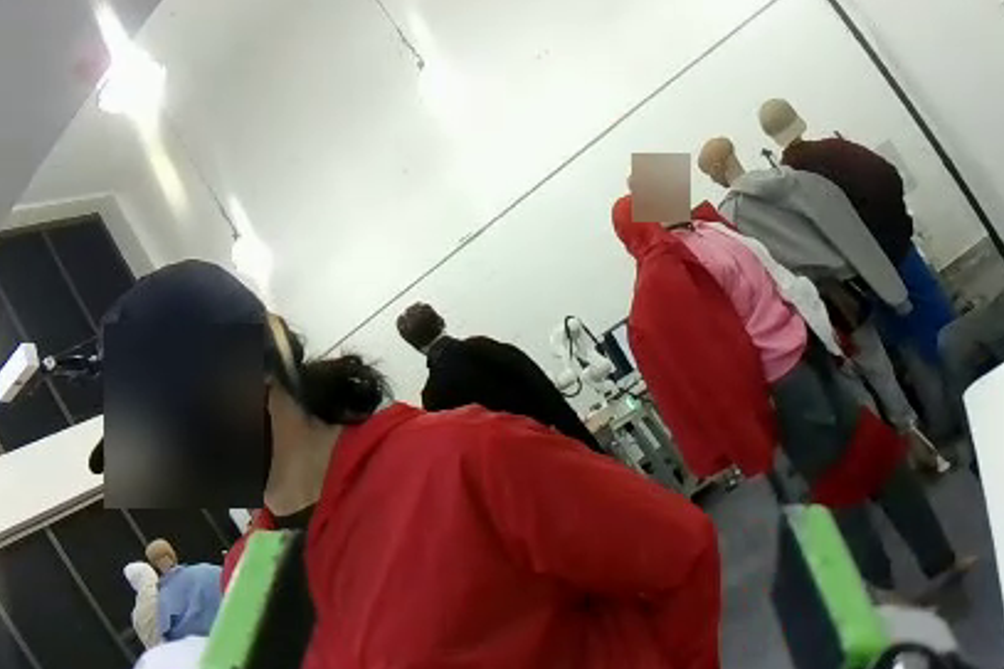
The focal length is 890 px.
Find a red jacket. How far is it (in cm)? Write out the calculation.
Location: (699, 366)
Opposite edges: (638, 361), (736, 315)
Size in pixels = sqrt((736 - 638)^2 + (361 - 315)^2) = 108 px
True size: about 29.4 cm
Distance = focal length * true size / size in pixels = 890 * 29.4 / 108 = 242.3 cm
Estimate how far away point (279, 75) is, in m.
6.286
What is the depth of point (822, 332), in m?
2.362
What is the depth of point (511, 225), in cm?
588.3
